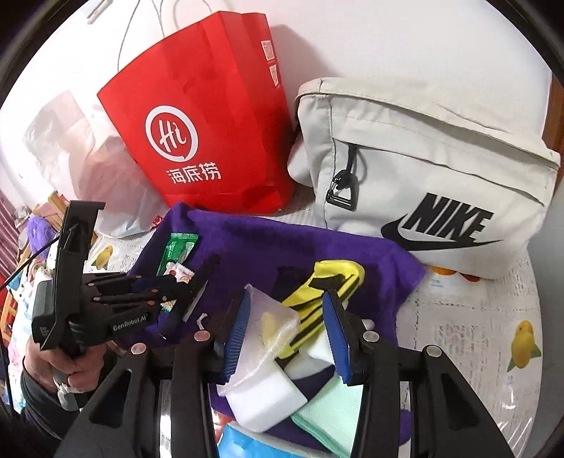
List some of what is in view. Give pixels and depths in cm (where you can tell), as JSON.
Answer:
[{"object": "mesh pouch", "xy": [268, 338]}, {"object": "yellow pouch", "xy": [328, 285]}, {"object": "purple towel", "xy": [282, 240], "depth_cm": 25.8}]

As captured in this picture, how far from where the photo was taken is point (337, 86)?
15.0 cm

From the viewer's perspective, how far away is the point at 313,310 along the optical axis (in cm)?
16.4

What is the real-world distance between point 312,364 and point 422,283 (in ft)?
0.504

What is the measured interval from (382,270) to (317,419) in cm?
15.1

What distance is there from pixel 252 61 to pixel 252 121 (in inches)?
2.78

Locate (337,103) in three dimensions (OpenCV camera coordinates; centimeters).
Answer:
(4.5, -12.1, 16.2)

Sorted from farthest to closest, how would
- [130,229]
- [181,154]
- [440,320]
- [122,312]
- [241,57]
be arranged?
[130,229] > [181,154] > [440,320] > [241,57] > [122,312]

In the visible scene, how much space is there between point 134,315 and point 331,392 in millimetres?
170

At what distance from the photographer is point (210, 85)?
164 mm

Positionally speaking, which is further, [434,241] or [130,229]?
[130,229]

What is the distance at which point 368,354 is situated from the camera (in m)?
0.068

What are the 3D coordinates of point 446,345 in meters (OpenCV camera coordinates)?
(0.166, 0.110, 0.161)

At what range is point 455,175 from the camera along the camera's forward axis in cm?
14.2

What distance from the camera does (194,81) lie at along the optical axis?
0.159m

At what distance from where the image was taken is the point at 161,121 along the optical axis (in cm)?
20.1

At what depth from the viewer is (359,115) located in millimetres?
158

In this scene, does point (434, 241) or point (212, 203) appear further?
point (212, 203)
